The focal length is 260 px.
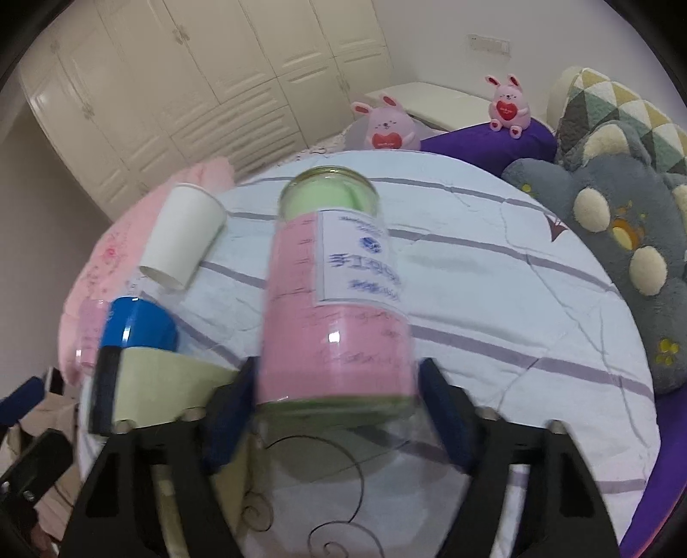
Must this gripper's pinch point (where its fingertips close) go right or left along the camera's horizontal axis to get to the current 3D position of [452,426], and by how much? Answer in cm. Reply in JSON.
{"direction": "right", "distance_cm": 3.6}

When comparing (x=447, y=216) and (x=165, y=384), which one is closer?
(x=165, y=384)

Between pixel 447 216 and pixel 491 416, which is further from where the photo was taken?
pixel 447 216

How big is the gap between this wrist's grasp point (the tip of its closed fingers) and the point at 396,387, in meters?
0.049

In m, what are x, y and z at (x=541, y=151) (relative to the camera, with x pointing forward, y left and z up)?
(0.443, -0.510, 0.359)

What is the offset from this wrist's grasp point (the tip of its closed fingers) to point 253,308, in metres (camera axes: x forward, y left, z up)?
(0.054, 0.061, 0.026)

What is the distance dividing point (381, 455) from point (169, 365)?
0.341 ft

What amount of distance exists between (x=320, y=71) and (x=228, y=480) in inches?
76.23

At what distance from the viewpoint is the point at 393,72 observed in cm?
135.8

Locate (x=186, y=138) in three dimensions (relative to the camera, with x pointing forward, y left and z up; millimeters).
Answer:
(1317, 1004, 1030)

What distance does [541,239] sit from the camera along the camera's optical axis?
5.58 inches

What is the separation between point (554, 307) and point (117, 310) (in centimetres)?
29.1

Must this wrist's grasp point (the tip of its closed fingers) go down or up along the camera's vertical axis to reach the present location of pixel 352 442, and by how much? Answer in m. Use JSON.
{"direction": "down", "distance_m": 0.036}

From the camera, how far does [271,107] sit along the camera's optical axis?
137.1 cm

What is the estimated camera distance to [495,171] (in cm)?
47.6

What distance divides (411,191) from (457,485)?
0.207m

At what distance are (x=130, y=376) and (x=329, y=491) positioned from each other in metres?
0.110

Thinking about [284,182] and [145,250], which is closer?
[145,250]

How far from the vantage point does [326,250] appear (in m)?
0.104

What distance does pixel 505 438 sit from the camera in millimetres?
60

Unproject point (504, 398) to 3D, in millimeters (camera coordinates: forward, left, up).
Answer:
(103, -80, -50)

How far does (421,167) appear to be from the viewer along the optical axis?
0.220 m

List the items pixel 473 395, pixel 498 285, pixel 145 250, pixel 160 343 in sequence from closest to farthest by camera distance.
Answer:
pixel 473 395, pixel 498 285, pixel 160 343, pixel 145 250

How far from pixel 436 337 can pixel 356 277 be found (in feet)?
0.210

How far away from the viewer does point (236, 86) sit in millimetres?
1185

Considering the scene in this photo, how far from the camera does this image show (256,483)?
11.5 cm

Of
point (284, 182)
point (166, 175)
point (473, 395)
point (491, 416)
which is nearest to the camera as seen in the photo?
point (491, 416)
